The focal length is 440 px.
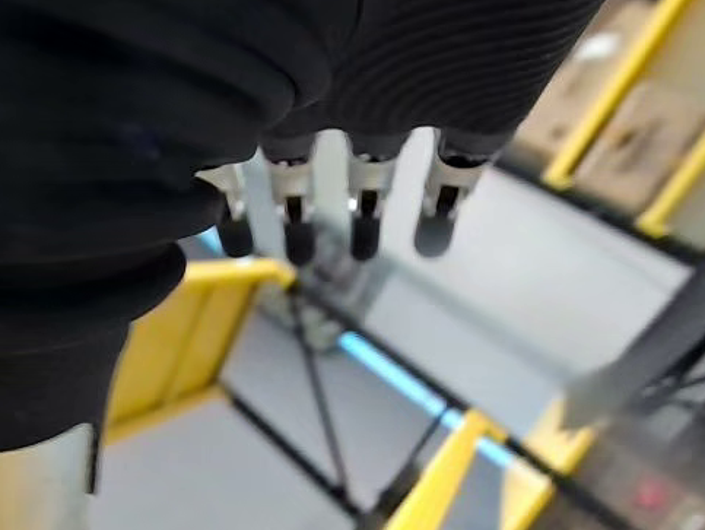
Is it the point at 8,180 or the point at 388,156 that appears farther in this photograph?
the point at 388,156

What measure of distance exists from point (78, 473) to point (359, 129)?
0.324ft

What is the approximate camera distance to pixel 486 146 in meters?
0.102

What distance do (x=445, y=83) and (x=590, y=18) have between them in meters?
0.021

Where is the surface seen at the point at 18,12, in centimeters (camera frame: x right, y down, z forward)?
(-3.0, -2.3, 3.9)

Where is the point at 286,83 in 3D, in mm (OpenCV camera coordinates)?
(-9, -25, 63)

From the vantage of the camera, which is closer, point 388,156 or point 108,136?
point 108,136

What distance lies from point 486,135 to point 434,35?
3.3 centimetres

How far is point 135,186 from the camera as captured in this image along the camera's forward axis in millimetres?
55

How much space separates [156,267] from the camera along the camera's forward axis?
68 mm

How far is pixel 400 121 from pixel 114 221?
5.9 cm

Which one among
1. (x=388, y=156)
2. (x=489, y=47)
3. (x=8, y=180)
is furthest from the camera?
(x=388, y=156)

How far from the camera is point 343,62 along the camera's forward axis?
0.242ft

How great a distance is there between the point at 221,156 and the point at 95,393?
0.196ft

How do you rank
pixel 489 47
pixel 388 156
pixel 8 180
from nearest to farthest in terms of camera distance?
1. pixel 8 180
2. pixel 489 47
3. pixel 388 156

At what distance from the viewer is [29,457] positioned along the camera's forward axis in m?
0.083

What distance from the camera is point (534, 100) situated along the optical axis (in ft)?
0.295

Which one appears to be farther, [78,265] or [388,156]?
[388,156]

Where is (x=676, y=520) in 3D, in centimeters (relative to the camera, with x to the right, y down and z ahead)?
(91.0, 72.3, 130.0)

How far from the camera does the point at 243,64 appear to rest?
0.056 metres

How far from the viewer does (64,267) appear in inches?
2.13

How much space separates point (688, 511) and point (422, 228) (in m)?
1.625

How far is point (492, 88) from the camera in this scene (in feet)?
0.265
